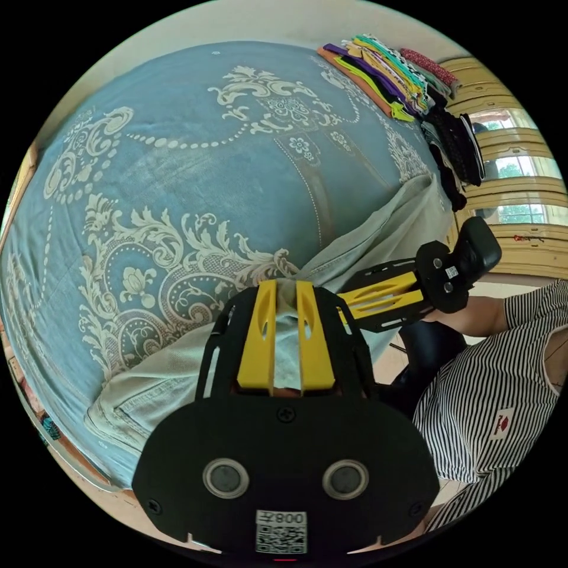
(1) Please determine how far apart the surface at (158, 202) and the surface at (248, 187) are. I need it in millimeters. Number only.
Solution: 128
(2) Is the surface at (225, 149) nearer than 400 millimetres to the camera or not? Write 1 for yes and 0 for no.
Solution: 1
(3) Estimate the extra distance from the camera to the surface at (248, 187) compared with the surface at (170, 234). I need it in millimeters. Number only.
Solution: 32
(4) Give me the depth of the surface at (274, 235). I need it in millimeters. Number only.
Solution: 227
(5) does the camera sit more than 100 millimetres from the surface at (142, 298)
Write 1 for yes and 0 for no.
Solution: 1
